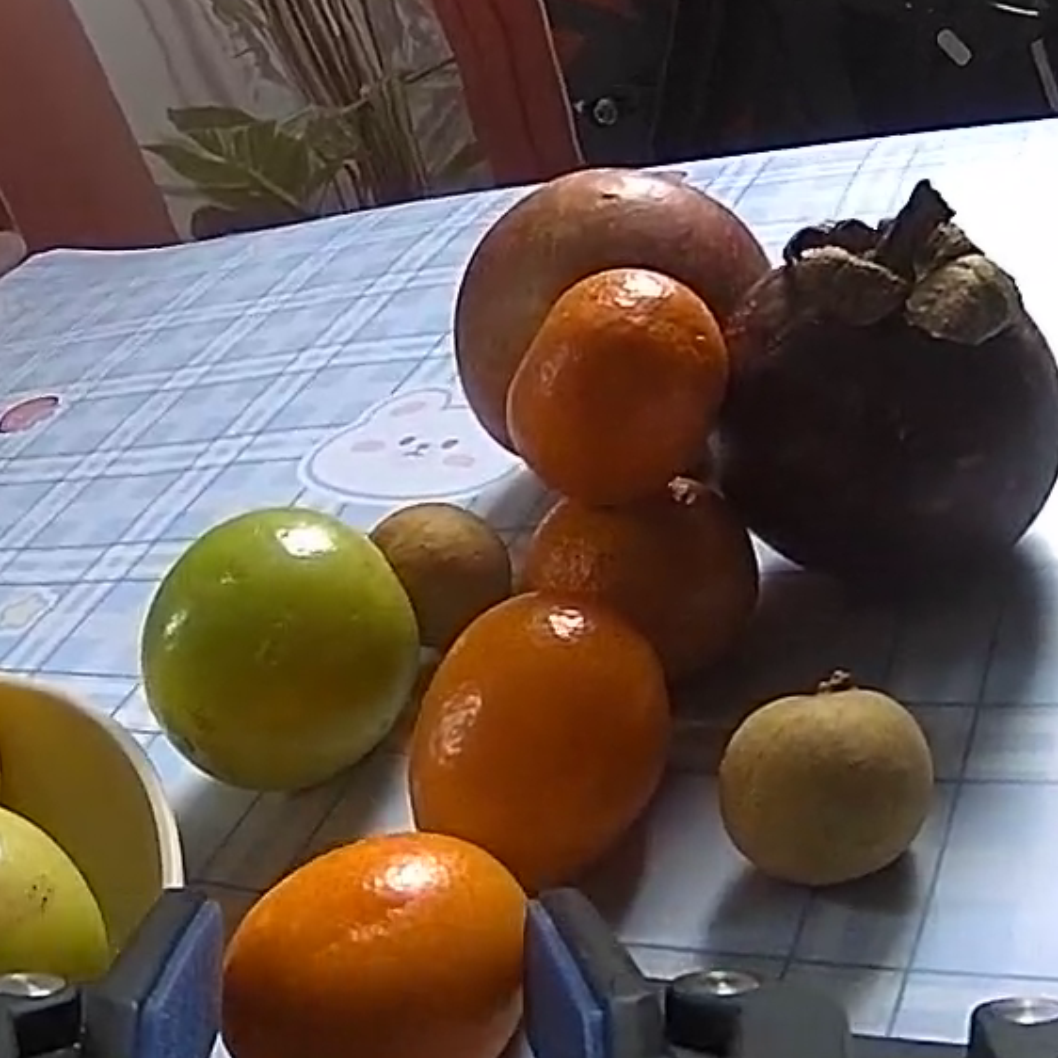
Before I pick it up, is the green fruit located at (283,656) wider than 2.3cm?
yep

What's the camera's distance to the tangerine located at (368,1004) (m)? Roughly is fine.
0.13m

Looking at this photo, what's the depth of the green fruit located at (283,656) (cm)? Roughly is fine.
22cm

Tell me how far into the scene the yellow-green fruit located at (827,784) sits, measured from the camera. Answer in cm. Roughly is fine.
17cm

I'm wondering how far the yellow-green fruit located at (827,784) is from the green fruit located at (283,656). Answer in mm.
88mm

